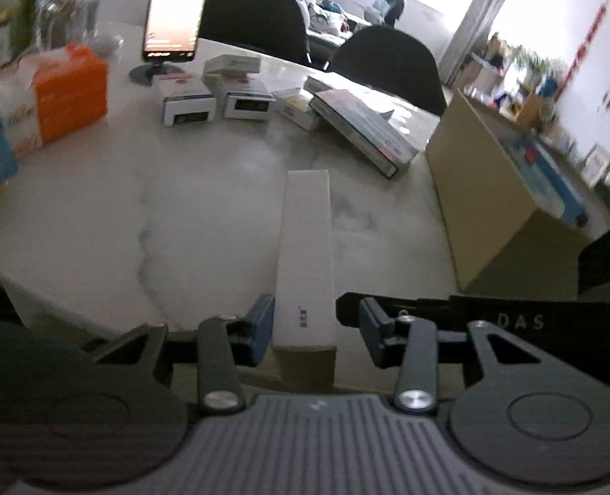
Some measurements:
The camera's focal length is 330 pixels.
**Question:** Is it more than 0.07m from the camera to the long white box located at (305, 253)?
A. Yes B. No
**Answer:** A

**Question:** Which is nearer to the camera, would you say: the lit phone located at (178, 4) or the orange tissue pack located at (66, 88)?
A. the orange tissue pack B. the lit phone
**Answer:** A

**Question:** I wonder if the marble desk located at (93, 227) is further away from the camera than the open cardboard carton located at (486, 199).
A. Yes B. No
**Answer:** B

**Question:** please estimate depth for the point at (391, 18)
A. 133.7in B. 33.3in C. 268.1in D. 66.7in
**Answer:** A

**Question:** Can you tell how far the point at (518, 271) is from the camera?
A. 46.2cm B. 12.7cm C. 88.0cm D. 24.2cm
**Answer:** D

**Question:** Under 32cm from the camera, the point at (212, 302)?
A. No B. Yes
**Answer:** B

